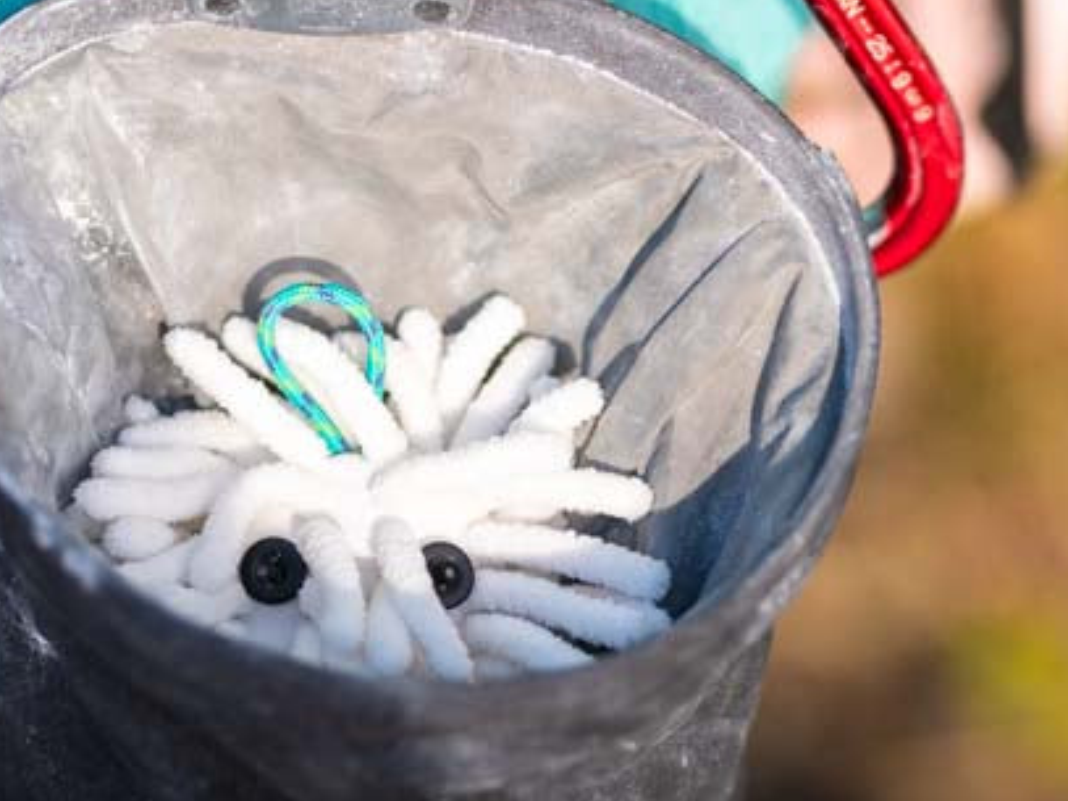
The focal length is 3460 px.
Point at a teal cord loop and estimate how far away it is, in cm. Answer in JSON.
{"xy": [289, 379], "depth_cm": 55.5}
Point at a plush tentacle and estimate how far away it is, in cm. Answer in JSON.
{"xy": [568, 558], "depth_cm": 54.1}
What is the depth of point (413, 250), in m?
0.572
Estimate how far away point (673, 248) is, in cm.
54.3
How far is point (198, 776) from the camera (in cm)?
48.3
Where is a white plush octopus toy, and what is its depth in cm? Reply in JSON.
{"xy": [379, 495], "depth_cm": 54.1}
